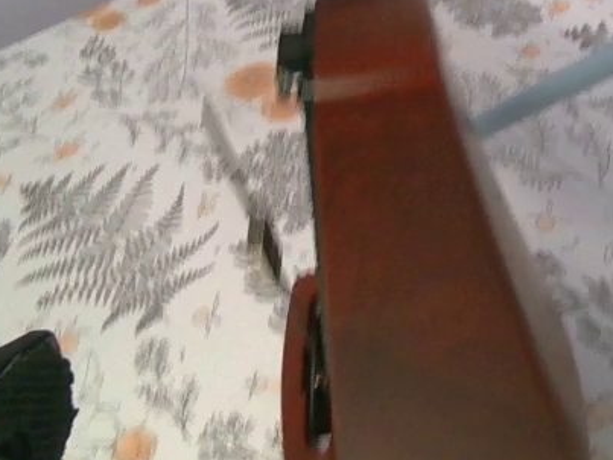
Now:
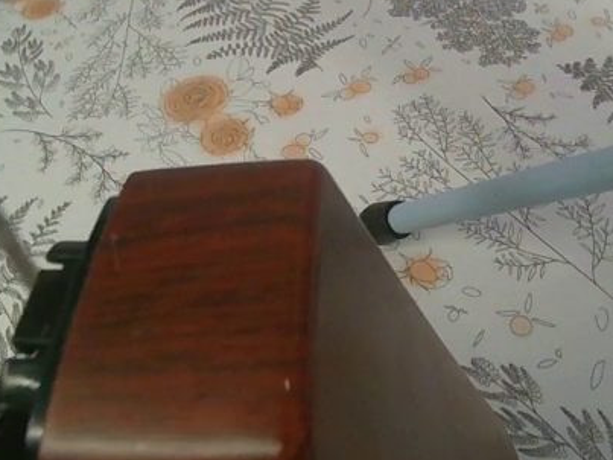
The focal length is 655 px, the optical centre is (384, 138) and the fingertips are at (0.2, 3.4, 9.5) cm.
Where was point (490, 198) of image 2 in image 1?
[513, 109]
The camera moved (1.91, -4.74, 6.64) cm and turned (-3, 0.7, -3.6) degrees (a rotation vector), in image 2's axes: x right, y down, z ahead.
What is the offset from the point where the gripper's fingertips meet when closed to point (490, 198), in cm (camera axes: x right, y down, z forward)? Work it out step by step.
Same point in image 1: (513, 109)
Lens distortion: small
Corrected for the turn = (513, 109) rotated by (3, -0.7, 3.6) degrees = (508, 83)
Parallax in y = 83 − 198 = -115 px
Pixels from centre = 83 − 138 = -55 px
Depth = (focal length × move down − pixels from centre × move ahead) / parallax = (655 × (-4.74) − (-55) × 6.64) / (-115) = (-3104.7 − (-365.2)) / (-115) = -2739.5 / (-115) = 23.8 cm
Right of the camera = (x − centre x) × depth / focal length = (490 − 384) × 23.8 / 655 = 3.9 cm
Down from the camera = (y − centre y) × depth / focal length = (198 − 138) × 23.8 / 655 = 2.2 cm
Offset = (right, down, depth) − fingertips = (3.9, 2.2, 23.8) − (0.2, 3.4, 9.5) = (3.7, -1.2, 14.3) cm
Between the fingers? no
